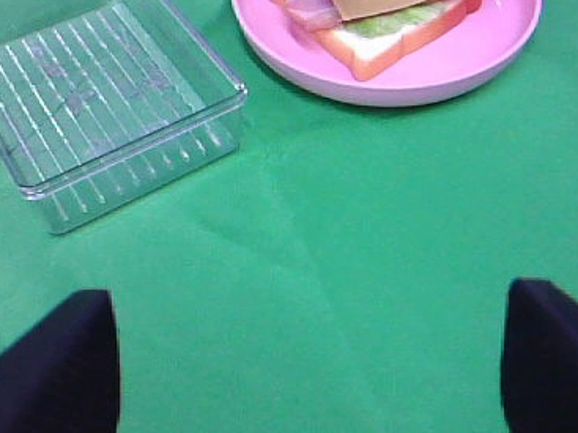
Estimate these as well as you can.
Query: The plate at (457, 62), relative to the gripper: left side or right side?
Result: The answer is right.
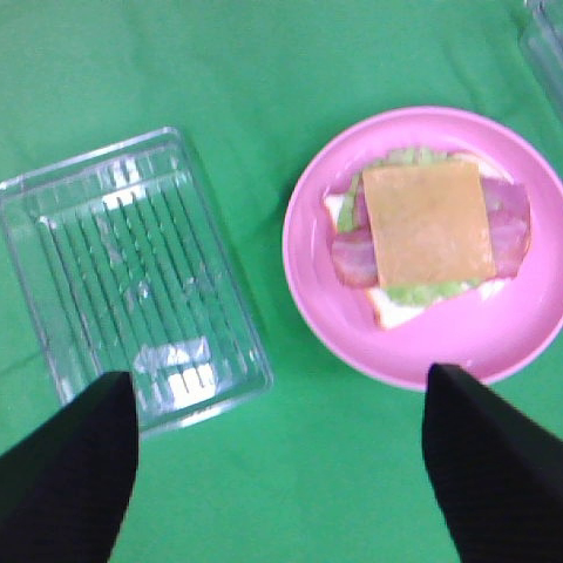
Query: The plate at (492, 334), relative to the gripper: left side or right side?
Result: The answer is right.
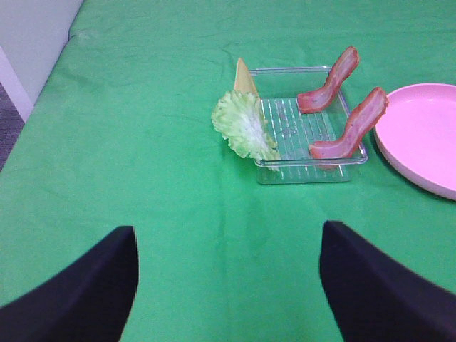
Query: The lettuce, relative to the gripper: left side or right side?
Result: The answer is right.
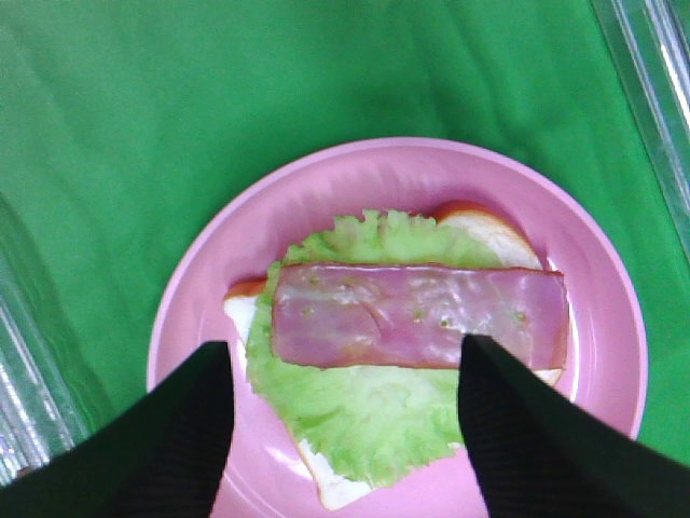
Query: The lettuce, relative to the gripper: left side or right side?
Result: The answer is right.
